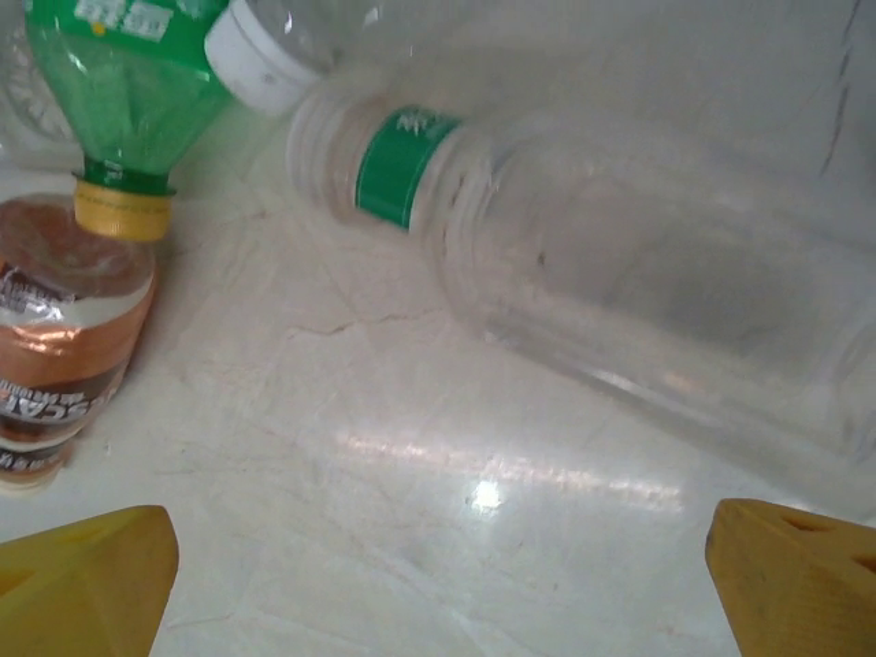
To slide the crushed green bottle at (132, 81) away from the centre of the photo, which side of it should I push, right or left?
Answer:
right
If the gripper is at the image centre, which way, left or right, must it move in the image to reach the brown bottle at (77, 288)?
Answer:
left
